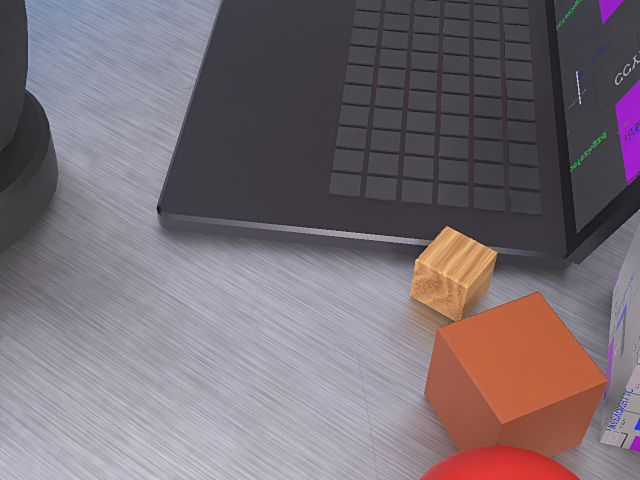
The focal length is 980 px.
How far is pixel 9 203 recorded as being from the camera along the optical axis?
0.475 m

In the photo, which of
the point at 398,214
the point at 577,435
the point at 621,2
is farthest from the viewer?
the point at 621,2

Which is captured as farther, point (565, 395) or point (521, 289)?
point (521, 289)

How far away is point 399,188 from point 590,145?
0.102 metres

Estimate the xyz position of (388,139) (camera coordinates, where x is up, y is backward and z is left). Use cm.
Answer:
(5.6, -54.2, -3.8)

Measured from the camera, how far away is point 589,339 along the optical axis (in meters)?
0.468

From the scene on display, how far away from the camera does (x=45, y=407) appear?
43.2 centimetres

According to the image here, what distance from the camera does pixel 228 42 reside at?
599 mm

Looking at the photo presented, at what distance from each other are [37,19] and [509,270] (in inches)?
13.61

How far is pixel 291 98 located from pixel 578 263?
0.189 meters

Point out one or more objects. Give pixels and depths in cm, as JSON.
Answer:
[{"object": "cube", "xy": [452, 274], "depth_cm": 45.5}]

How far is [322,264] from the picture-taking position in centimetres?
49.5

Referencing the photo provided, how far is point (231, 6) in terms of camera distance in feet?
2.050

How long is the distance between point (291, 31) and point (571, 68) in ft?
0.564

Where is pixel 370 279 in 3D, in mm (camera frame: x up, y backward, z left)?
(-20, -489, -25)

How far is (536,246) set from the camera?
49.2cm

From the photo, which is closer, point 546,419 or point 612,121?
point 546,419

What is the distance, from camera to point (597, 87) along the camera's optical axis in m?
0.526
